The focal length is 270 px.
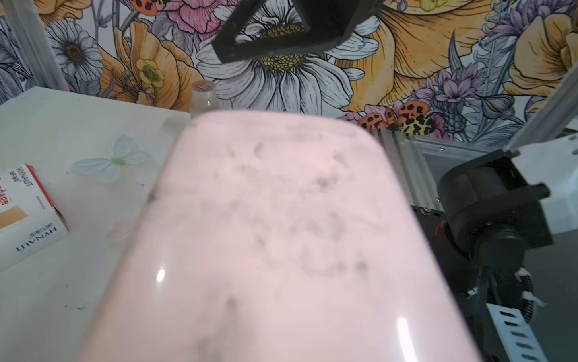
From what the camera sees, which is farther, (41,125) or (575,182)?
(41,125)

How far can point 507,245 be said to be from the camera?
25.3 centimetres

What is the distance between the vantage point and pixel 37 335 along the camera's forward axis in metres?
0.238

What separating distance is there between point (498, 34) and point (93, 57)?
763 mm

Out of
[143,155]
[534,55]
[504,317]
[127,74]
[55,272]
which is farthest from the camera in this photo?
[127,74]

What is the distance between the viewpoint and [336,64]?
1.703 feet

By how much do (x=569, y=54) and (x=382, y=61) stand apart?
11.30 inches

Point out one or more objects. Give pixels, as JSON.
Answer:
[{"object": "shavings", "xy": [323, 180]}]

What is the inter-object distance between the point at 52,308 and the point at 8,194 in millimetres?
145

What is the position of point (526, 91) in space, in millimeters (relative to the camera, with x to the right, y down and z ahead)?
(422, -149, 523)

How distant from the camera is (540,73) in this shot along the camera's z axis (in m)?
0.501

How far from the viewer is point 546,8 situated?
44.1cm

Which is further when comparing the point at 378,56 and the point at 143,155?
the point at 378,56

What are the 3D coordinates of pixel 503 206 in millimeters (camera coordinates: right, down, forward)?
(181, 20, 245)

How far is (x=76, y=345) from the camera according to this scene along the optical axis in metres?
0.238

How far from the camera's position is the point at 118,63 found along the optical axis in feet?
1.792

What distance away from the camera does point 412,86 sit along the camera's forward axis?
20.99 inches

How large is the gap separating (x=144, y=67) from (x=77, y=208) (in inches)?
13.14
